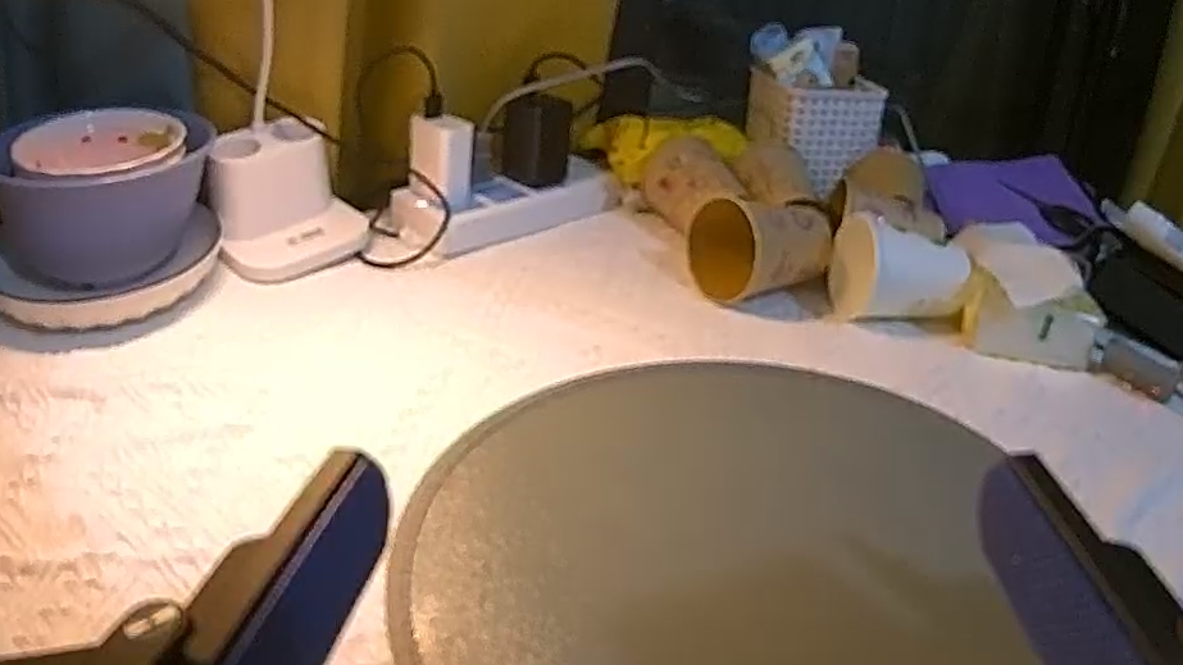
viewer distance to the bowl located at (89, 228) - 349 millimeters
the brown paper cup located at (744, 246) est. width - 58 millimeters
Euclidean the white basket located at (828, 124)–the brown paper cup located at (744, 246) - 182 millimeters
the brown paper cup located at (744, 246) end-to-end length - 99 millimeters
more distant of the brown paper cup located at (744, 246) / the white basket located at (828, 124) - the white basket
